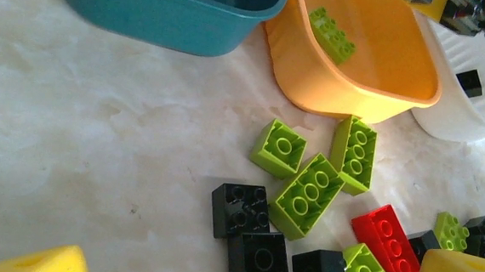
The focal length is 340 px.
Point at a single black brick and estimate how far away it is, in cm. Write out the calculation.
Pixel: (469, 82)
Edge pixels: (466, 72), (473, 97)
Span in pixels = √((473 - 466)² + (97 - 72)²) = 26 px
Real span ≈ 3.6 cm
Distance = focal length × real span / span in pixels = 340 × 3.6 / 26 = 47.1 cm
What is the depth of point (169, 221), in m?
0.206
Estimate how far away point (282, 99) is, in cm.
29.7
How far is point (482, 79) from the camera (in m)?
0.452
